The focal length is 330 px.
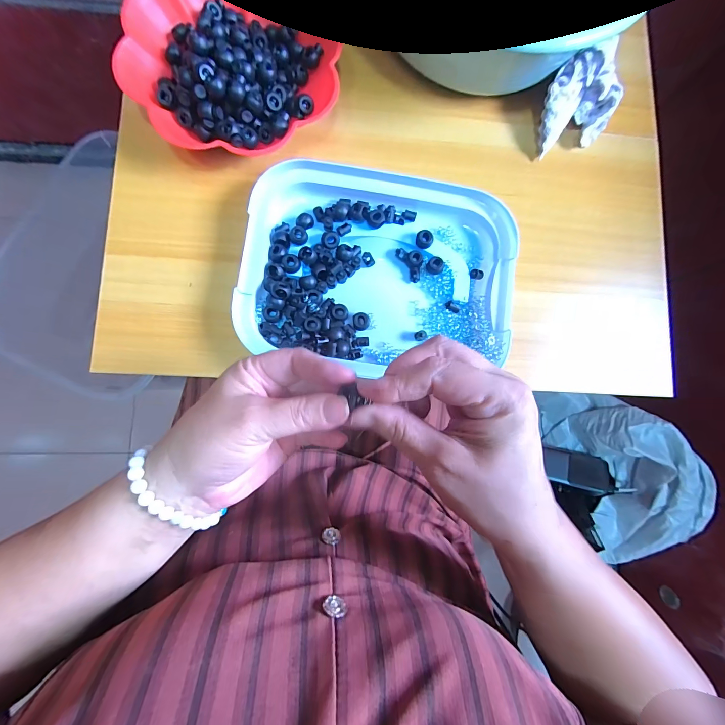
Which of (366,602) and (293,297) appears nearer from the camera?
(366,602)

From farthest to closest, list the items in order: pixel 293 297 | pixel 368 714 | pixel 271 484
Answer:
pixel 271 484 → pixel 293 297 → pixel 368 714

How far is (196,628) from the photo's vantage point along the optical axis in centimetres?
16.9

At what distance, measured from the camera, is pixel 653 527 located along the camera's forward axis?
21.02 inches

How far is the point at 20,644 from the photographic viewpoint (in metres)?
0.183

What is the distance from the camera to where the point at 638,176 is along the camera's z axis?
400 mm

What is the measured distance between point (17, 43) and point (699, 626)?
1896mm

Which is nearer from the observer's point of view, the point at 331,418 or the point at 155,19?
the point at 331,418

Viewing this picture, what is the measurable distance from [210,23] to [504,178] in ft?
1.140

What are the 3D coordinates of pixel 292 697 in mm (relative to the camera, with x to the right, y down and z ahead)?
(-33, 158, 154)

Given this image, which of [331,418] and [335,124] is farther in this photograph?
[335,124]

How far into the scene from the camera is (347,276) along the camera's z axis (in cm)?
33.6

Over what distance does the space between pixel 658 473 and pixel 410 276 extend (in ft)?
1.822

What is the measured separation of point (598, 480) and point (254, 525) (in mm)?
564

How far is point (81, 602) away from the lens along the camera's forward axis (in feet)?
0.626

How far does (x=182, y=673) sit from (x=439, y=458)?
0.156 meters

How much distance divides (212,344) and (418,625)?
0.283 meters

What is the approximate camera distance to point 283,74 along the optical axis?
34.9cm

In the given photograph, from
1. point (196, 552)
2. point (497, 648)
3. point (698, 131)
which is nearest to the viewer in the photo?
point (497, 648)

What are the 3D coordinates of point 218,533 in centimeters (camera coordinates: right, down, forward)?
(-11.8, 14.0, 26.7)

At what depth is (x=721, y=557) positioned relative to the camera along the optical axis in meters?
0.642

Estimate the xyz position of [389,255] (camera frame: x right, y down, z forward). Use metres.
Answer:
(0.028, -0.112, 0.343)

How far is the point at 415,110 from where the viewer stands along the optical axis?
38.5 centimetres
